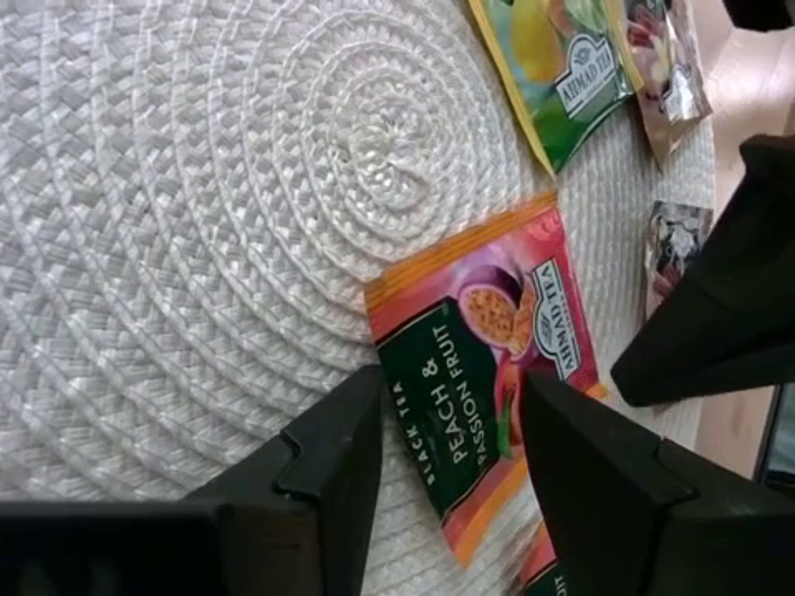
Input: Along the direction of approach, how far does the packet at x=477, y=320 lie ahead of the tips (centimeters)? Just the number.
Output: 2.2
Input: Q: in the gripper's own frame, how should the end effector translate to align with the packet at x=477, y=320 (centimeters)?
Output: 0.5 right and 0.8 up
